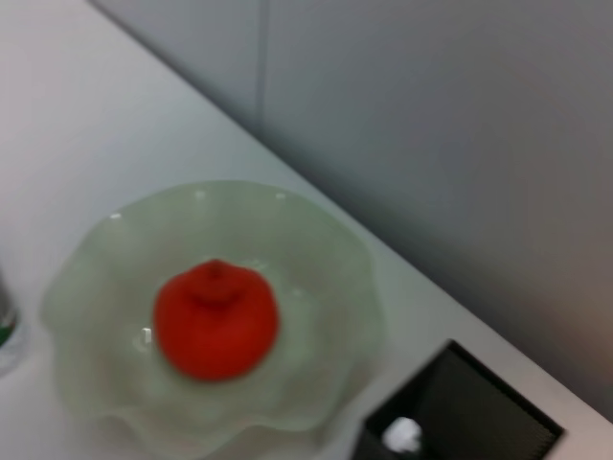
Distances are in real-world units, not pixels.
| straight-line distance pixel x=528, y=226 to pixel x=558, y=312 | 7 centimeters |
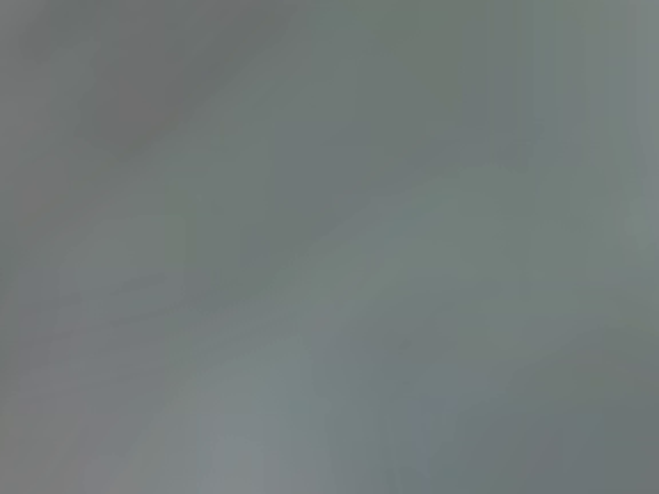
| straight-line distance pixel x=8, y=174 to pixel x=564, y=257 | 10 centimeters |
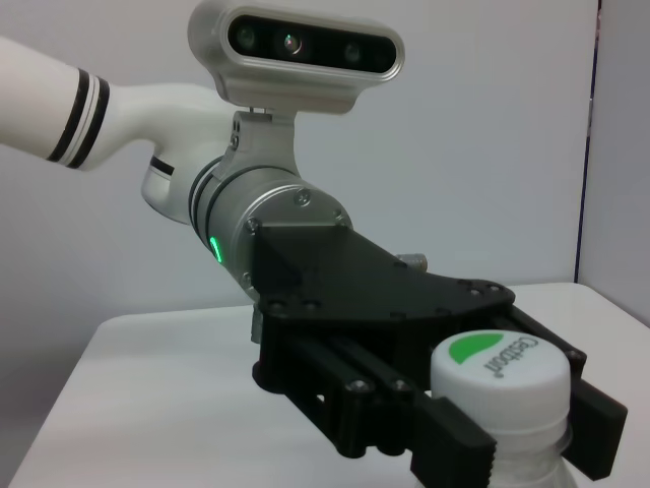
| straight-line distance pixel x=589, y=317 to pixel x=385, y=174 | 28 centimeters |
